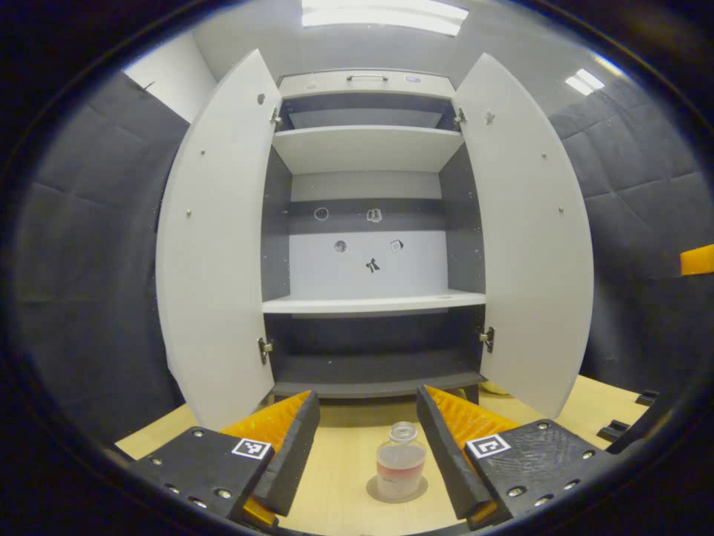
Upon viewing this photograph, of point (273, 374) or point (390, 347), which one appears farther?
point (390, 347)

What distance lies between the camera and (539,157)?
9.61 inches

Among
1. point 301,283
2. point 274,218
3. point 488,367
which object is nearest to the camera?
point 488,367

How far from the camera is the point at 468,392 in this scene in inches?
17.87

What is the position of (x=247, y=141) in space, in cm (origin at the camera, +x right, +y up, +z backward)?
(-21.8, 28.4, -37.4)

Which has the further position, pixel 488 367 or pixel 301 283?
pixel 301 283

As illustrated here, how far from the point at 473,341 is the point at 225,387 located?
527 millimetres

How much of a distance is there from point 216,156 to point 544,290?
0.55 m

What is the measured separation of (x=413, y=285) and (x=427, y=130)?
1.681 ft

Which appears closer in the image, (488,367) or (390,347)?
(488,367)

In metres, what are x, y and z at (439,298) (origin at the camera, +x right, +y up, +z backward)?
(0.177, -0.075, -0.486)

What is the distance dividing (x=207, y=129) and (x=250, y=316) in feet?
1.22

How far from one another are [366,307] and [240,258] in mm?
254

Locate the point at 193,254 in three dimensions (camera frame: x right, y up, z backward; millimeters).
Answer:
(-212, 21, -254)

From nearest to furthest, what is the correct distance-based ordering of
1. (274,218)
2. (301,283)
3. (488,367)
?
(488,367), (274,218), (301,283)

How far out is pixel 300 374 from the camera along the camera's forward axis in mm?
514

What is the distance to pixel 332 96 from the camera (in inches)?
20.40

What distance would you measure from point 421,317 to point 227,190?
0.62m

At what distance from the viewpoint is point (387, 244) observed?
0.72 m

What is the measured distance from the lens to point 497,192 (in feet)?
1.27

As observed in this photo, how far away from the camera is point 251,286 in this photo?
42.4 centimetres

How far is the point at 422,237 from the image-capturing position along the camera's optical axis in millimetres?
725

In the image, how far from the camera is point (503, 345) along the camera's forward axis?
1.224ft
